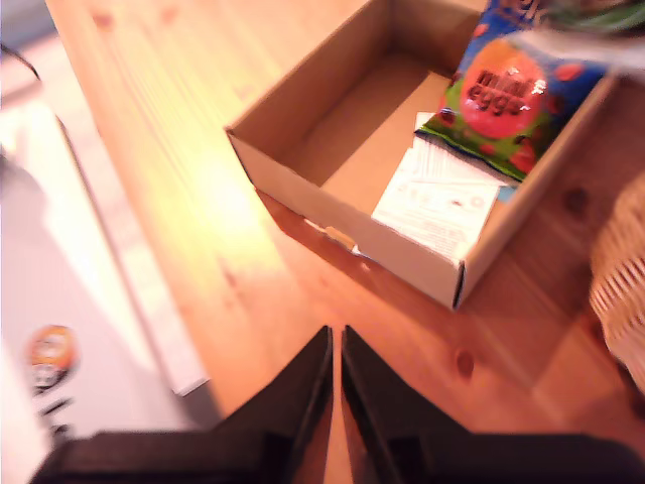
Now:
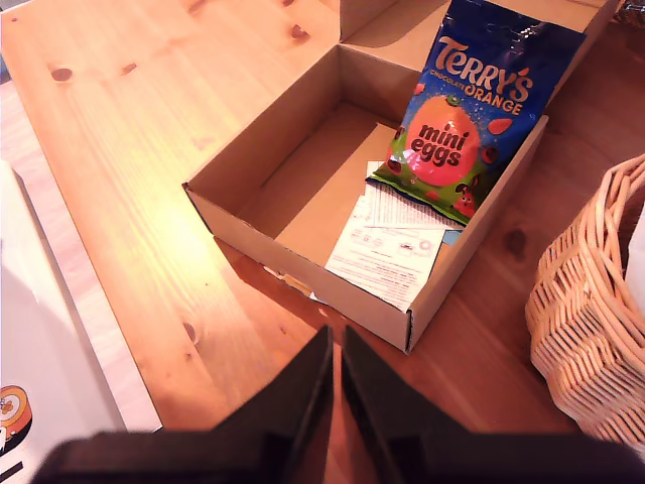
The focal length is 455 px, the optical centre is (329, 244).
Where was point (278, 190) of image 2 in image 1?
[322, 141]
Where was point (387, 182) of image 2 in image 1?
[438, 134]
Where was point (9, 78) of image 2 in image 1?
[54, 28]
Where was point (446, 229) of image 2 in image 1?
[500, 185]
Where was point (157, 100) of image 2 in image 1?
[199, 48]
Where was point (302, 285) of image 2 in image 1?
[345, 238]
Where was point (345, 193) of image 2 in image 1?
[392, 145]
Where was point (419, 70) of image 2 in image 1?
[481, 9]
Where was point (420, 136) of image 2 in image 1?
[478, 83]
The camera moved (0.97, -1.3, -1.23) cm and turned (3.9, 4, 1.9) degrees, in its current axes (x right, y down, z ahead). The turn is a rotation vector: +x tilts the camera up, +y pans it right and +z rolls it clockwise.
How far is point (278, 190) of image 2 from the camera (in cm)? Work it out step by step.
Match in image 1: (322, 141)
Lens distortion: small
Corrected for the turn = (322, 141) rotated by (-3.9, -4, -1.9) degrees = (288, 174)
Shift in y = 174 - 190 = -16 px
Pixels from centre = 174 - 244 = -70 px
Depth = (focal length * move down - pixels from centre * move ahead) / shift = (455 * (-1.3) - (-70) * (-1.23)) / (-16) = (-591.5 - 86.1) / (-16) = -677.6 / (-16) = 42.4 cm
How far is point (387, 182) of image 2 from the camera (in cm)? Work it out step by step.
Match in image 1: (438, 134)
Lens distortion: small
Corrected for the turn = (438, 134) rotated by (-3.9, -4, -1.9) degrees = (401, 165)
Shift in y = 165 - 182 = -17 px
Pixels from centre = 165 - 244 = -79 px
Depth = (focal length * move down - pixels from centre * move ahead) / shift = (455 * (-1.3) - (-79) * (-1.23)) / (-17) = (-591.5 - 97.17) / (-17) = -688.67 / (-17) = 40.5 cm
